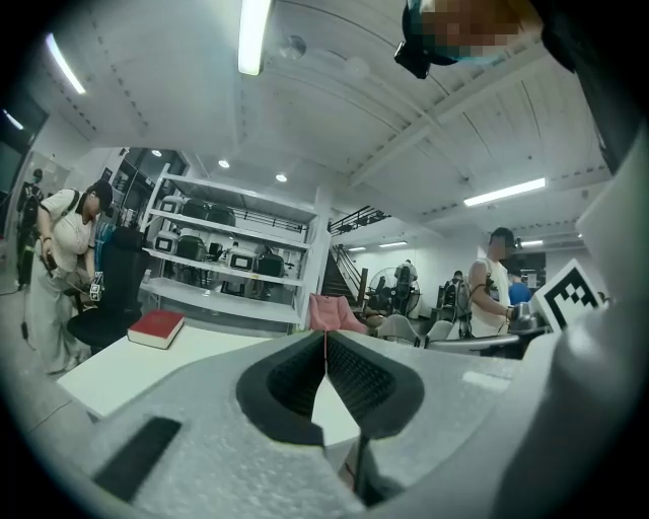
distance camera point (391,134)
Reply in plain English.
1.49 m.
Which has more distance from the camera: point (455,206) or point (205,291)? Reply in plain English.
Point (455,206) sits farther back.
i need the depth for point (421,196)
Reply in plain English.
Somewhere near 2.58 m.
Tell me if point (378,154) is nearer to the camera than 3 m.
yep
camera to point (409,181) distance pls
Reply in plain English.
Point (409,181) sits about 2.29 m away.
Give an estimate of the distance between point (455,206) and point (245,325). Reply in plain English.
I'd say 4.40 m.
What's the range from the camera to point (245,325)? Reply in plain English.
It's roughly 2.01 m from the lens.
